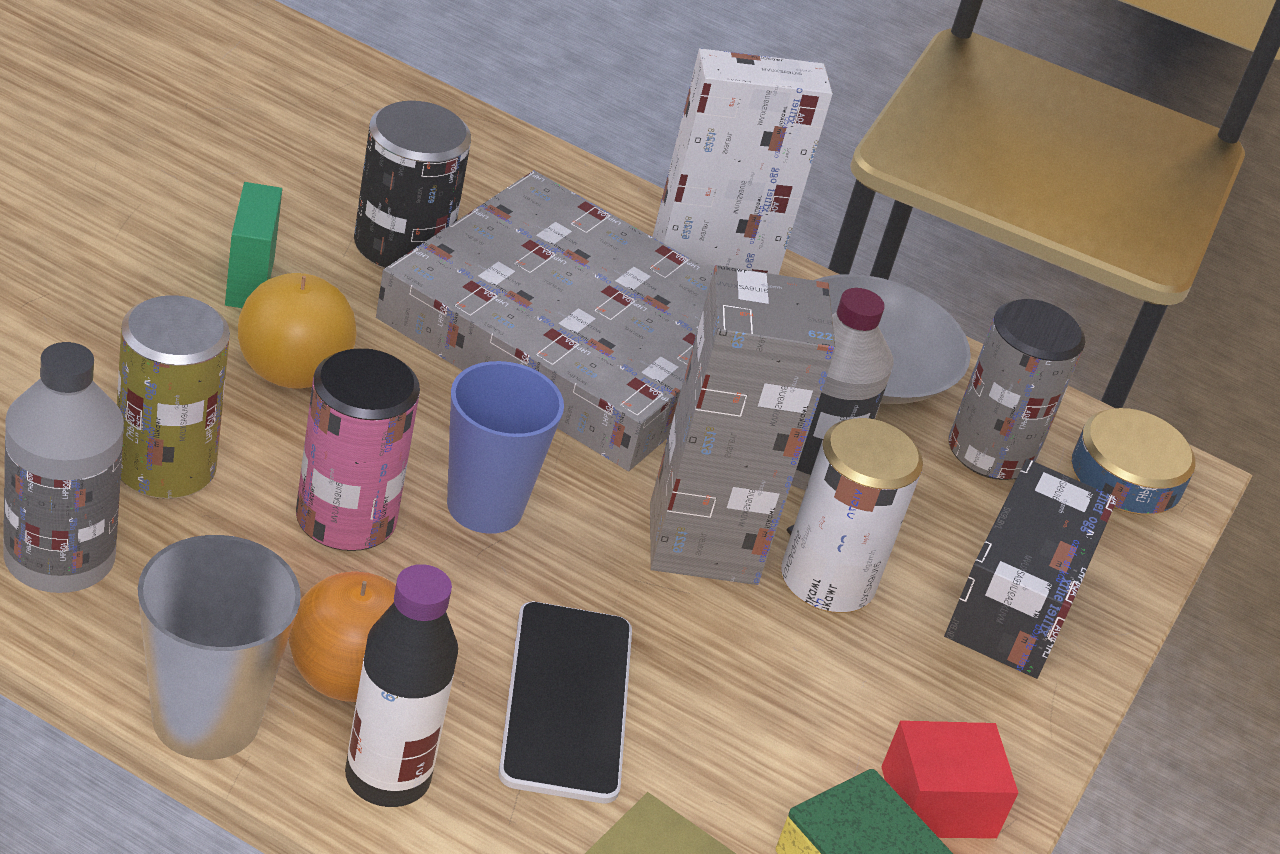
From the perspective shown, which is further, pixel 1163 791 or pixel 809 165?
pixel 1163 791

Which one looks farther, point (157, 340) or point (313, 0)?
point (313, 0)

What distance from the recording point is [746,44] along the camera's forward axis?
3.806 meters

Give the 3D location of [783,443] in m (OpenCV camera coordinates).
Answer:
(0.090, 0.010, 1.413)

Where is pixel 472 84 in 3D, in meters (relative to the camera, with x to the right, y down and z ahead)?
(-0.265, -0.541, 3.549)

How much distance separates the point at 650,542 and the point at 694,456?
107mm

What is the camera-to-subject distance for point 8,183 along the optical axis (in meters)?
1.661

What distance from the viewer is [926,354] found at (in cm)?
170.8

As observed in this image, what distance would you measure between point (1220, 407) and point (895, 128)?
793 mm

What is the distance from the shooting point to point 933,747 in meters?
1.358

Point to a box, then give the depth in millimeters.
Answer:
(740,423), 1402 millimeters

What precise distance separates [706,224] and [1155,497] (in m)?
0.386

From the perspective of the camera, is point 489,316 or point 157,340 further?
point 489,316

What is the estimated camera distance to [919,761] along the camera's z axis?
1.347m

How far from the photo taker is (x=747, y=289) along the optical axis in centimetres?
138.9

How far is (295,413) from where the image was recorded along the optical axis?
1.535 meters

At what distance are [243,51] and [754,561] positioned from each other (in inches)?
26.64

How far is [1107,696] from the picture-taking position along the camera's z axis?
148.3 centimetres
